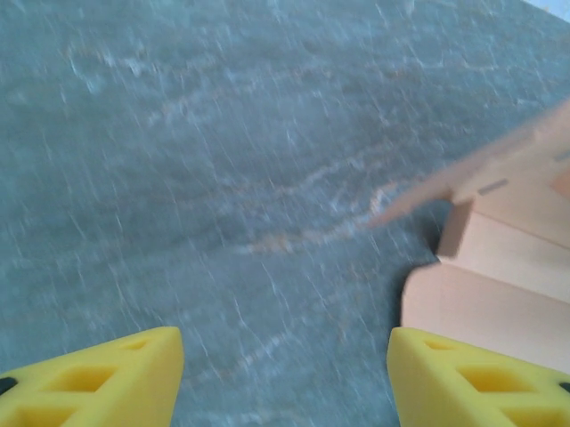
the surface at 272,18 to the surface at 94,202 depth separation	3.1 in
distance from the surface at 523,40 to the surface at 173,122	15.3 in
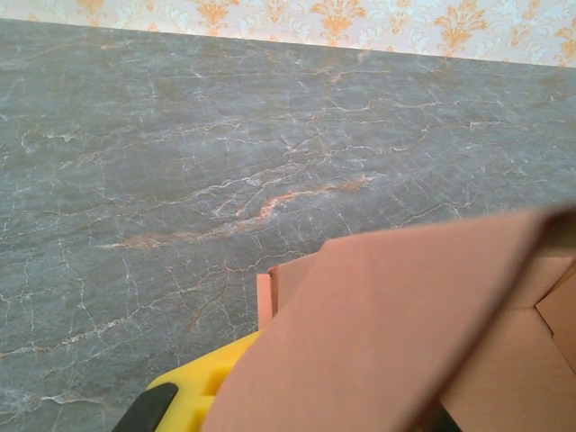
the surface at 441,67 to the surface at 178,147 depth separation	5.5 in
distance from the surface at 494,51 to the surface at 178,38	14.8 in
